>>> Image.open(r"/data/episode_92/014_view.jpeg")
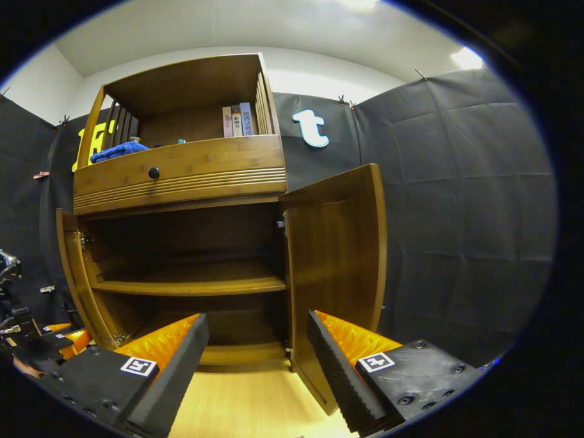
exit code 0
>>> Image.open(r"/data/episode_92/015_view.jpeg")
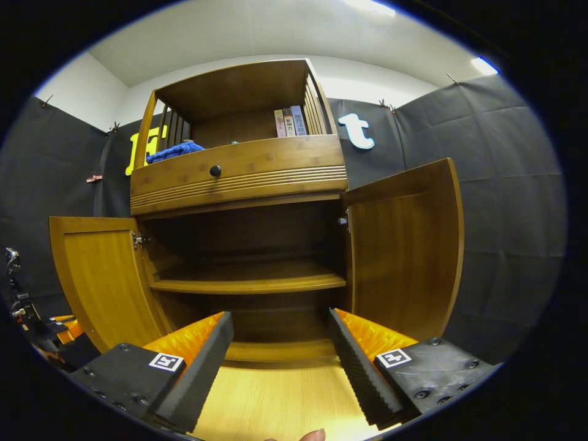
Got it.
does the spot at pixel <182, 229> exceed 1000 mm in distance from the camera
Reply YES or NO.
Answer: NO
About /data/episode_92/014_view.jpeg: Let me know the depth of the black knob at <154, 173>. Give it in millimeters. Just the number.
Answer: 352
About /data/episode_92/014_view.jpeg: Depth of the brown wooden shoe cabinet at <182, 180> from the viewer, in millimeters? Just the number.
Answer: 384
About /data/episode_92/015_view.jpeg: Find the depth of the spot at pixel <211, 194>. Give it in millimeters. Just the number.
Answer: 407
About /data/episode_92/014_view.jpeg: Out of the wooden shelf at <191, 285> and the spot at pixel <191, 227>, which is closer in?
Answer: wooden shelf at <191, 285>
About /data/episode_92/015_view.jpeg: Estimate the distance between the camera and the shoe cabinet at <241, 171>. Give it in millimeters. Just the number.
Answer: 411
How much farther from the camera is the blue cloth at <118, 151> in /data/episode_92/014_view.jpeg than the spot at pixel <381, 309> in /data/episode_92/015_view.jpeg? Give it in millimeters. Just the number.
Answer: 89
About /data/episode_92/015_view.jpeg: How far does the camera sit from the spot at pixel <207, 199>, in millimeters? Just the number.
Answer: 406
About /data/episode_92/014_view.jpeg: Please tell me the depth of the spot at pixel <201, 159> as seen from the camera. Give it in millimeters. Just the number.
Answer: 395
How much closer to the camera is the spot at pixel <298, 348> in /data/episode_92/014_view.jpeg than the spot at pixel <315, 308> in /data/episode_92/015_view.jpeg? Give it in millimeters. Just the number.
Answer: 401
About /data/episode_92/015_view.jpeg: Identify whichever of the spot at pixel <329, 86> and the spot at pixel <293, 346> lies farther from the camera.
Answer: spot at pixel <329, 86>
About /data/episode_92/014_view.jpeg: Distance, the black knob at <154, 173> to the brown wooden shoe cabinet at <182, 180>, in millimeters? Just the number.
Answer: 67
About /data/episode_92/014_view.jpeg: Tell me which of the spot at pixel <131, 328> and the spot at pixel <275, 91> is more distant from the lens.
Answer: spot at pixel <275, 91>
